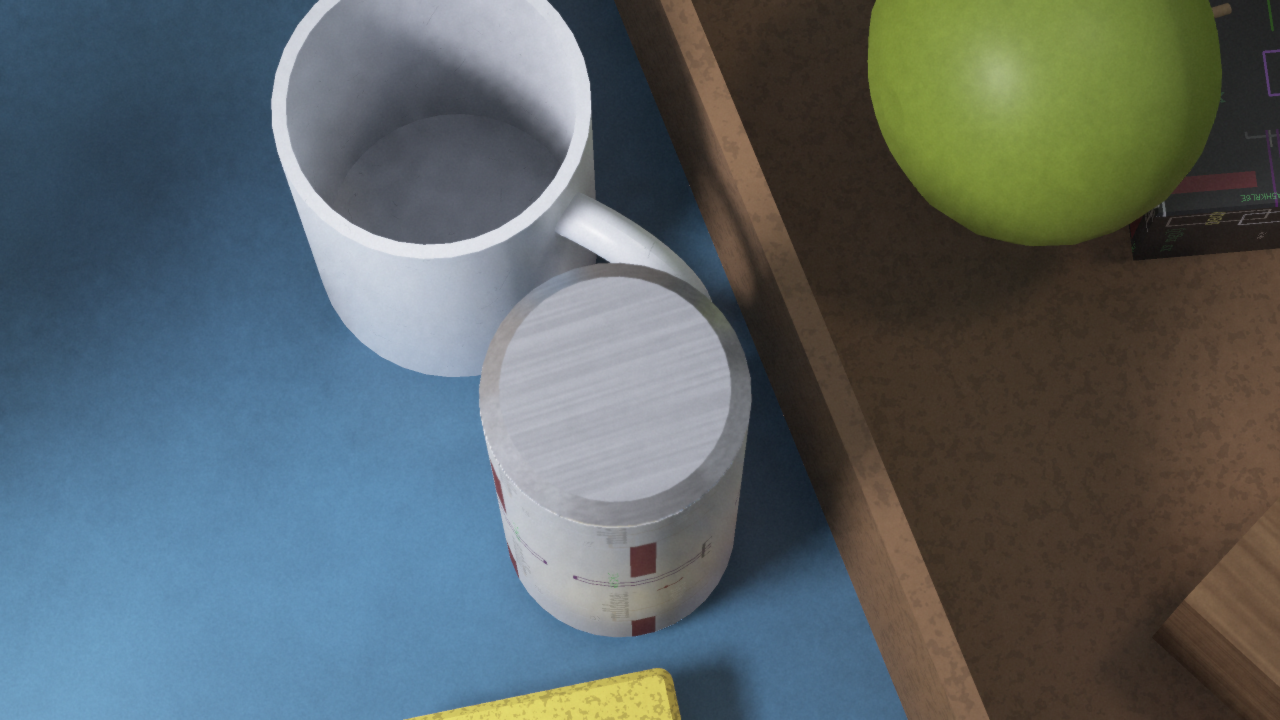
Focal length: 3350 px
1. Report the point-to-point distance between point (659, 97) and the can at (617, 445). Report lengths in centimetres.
approx. 16.8 centimetres
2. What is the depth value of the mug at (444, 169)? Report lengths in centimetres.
approx. 79.7 centimetres
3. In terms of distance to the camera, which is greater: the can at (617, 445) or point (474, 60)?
point (474, 60)
